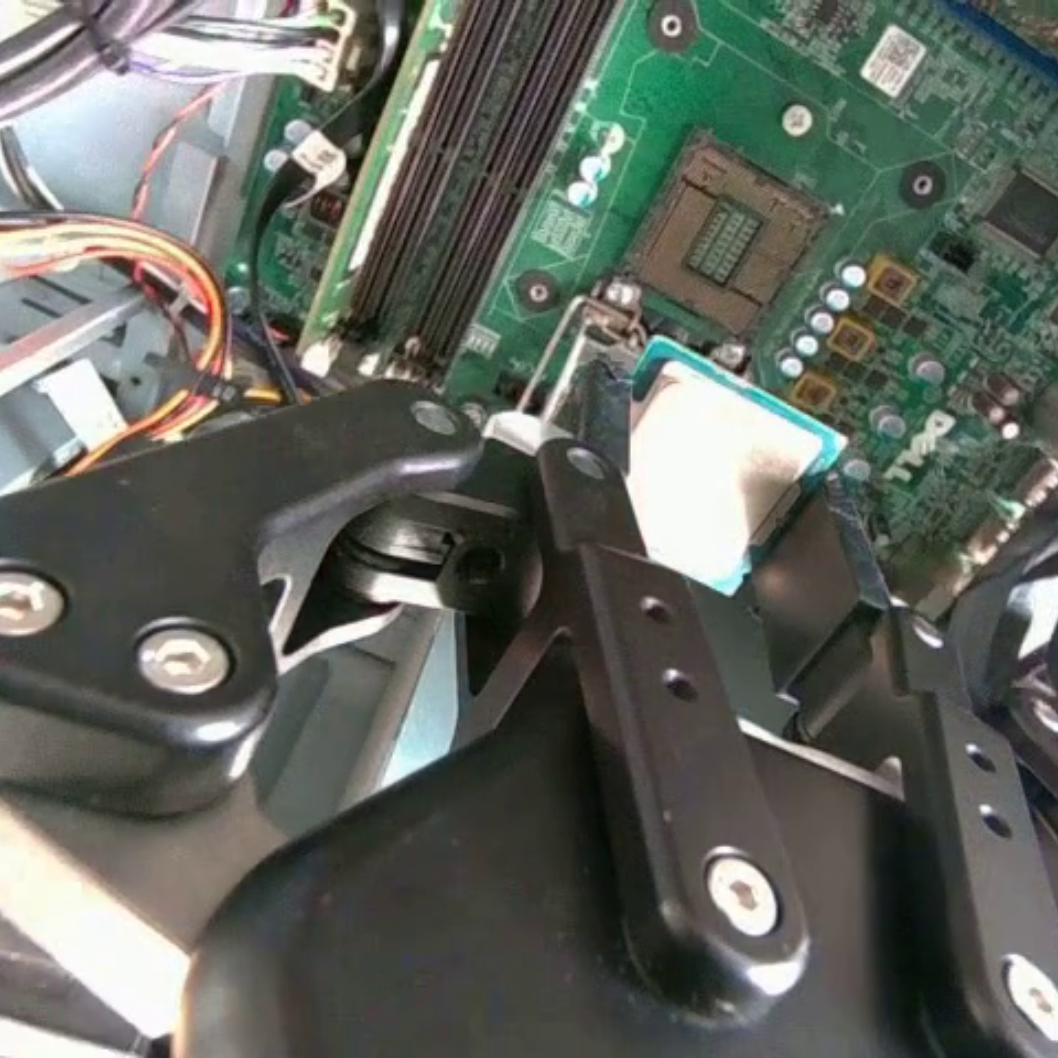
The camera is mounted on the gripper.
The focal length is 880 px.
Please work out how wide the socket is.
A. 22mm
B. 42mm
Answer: B
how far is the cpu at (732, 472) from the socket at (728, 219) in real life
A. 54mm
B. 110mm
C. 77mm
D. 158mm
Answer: B
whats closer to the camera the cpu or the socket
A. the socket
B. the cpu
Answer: B
